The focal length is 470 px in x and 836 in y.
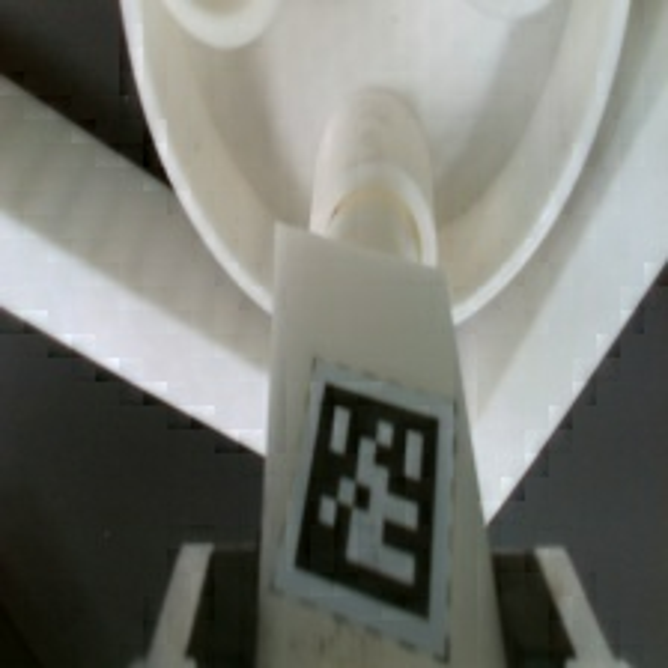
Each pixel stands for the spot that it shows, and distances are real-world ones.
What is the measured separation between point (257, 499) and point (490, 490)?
10.2 cm

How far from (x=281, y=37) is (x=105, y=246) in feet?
0.18

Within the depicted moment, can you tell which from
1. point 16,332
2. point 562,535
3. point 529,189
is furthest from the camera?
point 562,535

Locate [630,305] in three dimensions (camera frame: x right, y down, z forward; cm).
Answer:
(7.2, -0.3, 11.7)

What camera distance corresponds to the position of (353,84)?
12.5 cm

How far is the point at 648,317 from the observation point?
0.16m

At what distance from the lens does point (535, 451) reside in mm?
139

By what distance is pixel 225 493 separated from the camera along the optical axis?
205 millimetres

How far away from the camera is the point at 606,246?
0.11m

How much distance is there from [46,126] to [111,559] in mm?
139

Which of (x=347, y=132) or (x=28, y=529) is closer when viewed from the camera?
(x=347, y=132)

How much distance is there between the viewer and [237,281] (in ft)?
0.41

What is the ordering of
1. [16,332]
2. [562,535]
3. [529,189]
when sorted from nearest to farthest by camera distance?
[529,189]
[16,332]
[562,535]

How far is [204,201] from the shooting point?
4.69 inches

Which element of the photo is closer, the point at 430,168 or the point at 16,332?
the point at 430,168

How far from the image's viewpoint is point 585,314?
119mm

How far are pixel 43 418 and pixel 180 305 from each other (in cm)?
10.3

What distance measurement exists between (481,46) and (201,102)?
0.07m

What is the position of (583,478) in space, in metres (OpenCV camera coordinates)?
(0.097, 0.034, 0.189)

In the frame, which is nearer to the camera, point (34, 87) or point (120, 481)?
point (34, 87)

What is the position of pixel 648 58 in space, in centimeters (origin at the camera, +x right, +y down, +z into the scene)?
(6.6, -3.2, 10.0)

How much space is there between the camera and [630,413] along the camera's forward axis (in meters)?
0.17

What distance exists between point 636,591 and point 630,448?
0.06m
